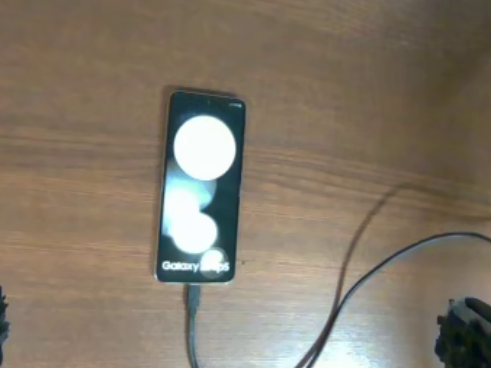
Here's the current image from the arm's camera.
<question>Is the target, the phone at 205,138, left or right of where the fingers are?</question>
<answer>left</answer>
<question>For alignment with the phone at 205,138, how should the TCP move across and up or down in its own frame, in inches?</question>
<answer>left by 1.0 inches / down by 4.0 inches</answer>
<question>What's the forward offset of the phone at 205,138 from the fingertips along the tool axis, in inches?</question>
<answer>12.2 inches</answer>
